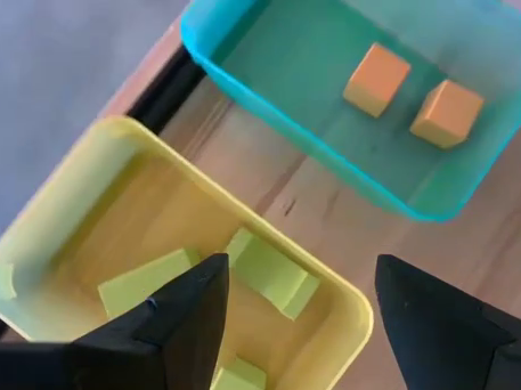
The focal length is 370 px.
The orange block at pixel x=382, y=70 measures 2.9 cm across.
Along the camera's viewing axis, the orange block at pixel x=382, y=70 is 23.5 cm out.
